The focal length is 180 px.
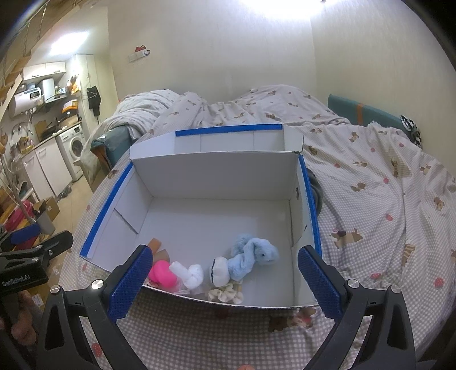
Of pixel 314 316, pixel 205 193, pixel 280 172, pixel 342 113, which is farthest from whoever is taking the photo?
pixel 342 113

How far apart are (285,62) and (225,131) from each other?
58.80 inches

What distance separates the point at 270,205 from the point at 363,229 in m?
0.224

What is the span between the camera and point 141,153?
37.2cm

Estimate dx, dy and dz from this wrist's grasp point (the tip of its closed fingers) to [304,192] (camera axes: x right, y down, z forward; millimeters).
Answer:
(109, -43, 99)

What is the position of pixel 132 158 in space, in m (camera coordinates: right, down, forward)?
(-0.205, -0.085, 0.338)

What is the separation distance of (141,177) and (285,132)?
15.80 inches

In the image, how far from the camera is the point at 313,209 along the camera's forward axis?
0.199 m

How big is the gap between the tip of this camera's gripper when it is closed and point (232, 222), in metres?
0.216

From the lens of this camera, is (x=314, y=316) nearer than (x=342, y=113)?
Yes

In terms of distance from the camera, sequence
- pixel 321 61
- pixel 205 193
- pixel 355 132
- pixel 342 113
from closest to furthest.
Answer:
pixel 205 193 < pixel 355 132 < pixel 342 113 < pixel 321 61

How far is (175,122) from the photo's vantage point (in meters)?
0.852

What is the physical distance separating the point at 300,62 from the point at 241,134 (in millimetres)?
1576

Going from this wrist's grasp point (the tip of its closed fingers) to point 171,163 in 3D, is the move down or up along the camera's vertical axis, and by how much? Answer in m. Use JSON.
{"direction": "up", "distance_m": 0.103}

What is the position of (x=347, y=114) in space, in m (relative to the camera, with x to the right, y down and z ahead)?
(0.934, -0.639, 1.005)

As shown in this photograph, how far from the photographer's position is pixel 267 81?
1.411m

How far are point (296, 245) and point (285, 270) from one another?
46 mm

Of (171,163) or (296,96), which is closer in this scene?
(171,163)

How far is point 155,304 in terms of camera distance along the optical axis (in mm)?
238

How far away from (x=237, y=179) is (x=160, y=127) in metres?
0.619

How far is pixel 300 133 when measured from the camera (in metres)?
0.283

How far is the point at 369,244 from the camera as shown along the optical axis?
0.260 m

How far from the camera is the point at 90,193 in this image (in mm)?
1675

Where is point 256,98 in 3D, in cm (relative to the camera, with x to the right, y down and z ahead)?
(23.0, -76.3, 117.8)

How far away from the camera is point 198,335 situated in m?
0.194

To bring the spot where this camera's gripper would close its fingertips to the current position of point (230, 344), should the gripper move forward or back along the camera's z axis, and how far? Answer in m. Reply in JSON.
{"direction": "forward", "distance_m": 0.049}

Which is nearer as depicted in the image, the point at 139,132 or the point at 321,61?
the point at 139,132
